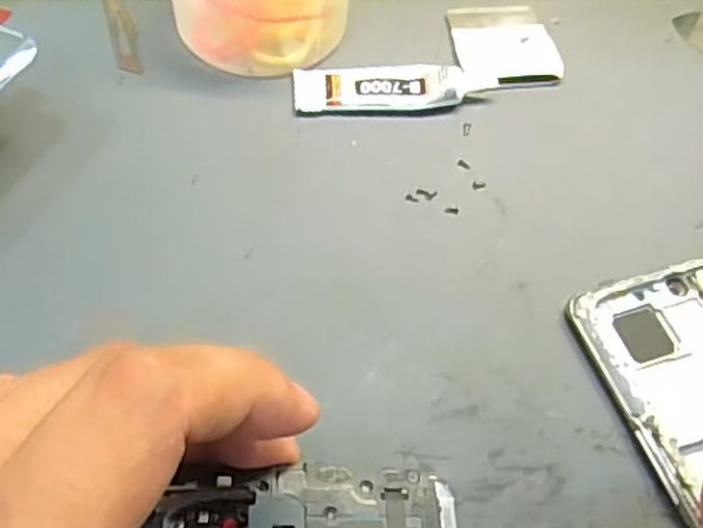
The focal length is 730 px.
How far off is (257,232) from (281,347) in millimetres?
39

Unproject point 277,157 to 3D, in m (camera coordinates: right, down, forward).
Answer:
(-0.024, -0.035, 0.238)

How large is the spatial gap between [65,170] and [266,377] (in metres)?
0.133

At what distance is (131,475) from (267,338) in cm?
10.0

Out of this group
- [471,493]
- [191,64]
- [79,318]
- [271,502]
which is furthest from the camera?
[191,64]

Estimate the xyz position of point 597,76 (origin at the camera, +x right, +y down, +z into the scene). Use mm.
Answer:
(89, -68, 266)

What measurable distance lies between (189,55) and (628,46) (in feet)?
0.539

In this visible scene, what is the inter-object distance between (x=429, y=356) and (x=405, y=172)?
65 mm

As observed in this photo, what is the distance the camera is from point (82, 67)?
9.93 inches

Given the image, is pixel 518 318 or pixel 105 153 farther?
pixel 105 153

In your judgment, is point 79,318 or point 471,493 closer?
point 471,493

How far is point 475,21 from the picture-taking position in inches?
10.92

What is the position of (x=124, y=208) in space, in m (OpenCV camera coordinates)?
(-0.069, -0.017, 0.223)

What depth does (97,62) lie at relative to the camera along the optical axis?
0.835 feet

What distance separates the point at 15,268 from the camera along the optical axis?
0.208 m

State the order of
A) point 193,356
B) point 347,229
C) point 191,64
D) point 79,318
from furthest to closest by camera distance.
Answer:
1. point 191,64
2. point 347,229
3. point 79,318
4. point 193,356

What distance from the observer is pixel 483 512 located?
0.181m

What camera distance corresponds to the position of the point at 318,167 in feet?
0.779

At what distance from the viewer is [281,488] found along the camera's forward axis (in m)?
0.157

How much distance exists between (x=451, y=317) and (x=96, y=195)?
11.4 cm

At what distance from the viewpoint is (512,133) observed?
25.0 cm

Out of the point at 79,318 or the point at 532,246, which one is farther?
the point at 532,246

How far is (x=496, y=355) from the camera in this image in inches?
8.03
